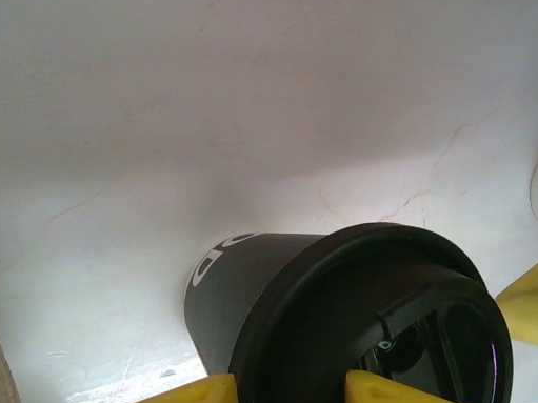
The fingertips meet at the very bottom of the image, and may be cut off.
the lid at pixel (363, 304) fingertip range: 2.7 cm
